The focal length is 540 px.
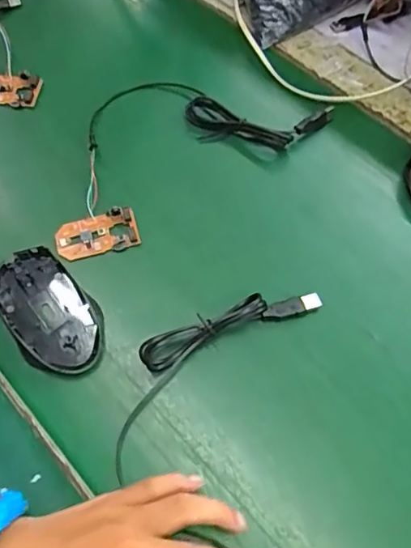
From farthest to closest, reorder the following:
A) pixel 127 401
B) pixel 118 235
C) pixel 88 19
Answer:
pixel 88 19
pixel 118 235
pixel 127 401

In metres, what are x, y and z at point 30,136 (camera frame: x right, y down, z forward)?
(-0.168, -0.132, 0.504)

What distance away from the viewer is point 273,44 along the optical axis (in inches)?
22.04

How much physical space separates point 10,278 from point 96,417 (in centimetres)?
13.4

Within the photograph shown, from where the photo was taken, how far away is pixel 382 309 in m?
0.43

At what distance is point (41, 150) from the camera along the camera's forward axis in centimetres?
49.3

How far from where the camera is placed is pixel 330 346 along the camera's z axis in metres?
0.42

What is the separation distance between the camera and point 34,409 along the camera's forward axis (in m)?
0.40

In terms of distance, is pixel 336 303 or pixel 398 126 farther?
pixel 398 126

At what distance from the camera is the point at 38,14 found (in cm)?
60.8

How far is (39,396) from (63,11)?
45.7cm

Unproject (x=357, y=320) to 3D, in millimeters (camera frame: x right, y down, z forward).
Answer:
(118, 35, 427)

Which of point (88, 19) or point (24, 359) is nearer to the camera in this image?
point (24, 359)

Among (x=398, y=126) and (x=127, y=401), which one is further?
(x=398, y=126)

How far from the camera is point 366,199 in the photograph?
479 mm

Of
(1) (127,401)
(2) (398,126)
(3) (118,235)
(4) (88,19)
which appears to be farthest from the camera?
(4) (88,19)

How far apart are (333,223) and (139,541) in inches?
11.44

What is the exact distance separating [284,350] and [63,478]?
0.18m

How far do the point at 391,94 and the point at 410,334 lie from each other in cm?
24.0

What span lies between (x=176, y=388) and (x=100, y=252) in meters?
0.13

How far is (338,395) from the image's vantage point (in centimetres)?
42.3

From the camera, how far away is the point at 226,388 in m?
0.41

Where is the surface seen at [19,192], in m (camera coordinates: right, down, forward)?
(-0.169, -0.075, 0.480)
